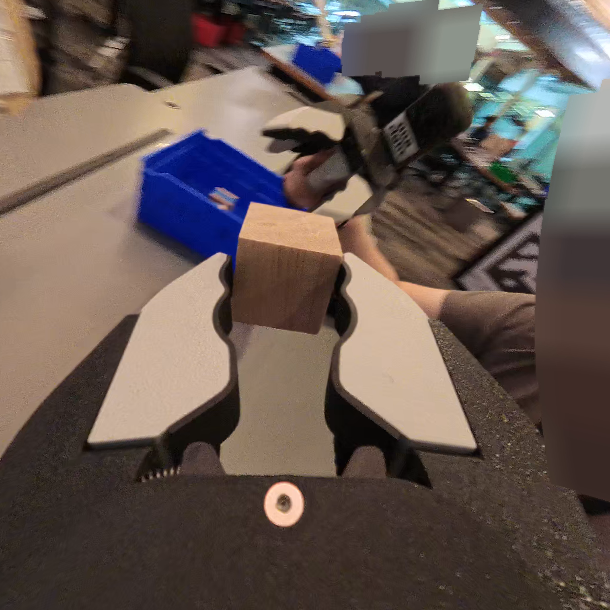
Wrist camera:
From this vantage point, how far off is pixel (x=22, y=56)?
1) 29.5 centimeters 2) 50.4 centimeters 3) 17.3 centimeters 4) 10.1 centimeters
1)
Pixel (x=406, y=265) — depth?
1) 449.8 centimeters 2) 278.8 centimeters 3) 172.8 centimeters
2)
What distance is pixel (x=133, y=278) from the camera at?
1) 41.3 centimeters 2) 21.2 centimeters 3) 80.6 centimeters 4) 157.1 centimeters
1)
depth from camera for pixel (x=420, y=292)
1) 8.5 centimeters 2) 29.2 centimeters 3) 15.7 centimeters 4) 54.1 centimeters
4)
